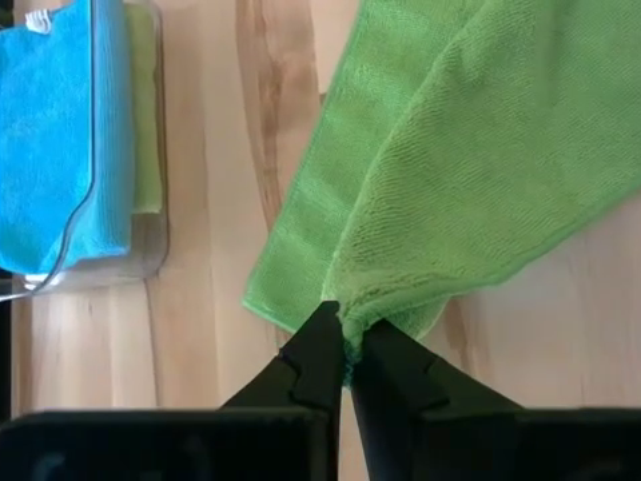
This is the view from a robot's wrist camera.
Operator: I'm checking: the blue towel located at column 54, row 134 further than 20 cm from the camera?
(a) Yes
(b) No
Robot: (a)
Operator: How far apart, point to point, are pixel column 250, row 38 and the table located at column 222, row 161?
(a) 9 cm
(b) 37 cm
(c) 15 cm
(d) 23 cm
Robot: (a)
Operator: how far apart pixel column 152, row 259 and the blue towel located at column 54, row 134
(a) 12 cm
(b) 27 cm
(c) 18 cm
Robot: (a)
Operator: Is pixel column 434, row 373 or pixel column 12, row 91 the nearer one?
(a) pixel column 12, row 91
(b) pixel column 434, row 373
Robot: (b)
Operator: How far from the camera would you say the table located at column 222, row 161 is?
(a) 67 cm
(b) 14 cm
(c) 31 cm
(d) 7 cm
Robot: (c)
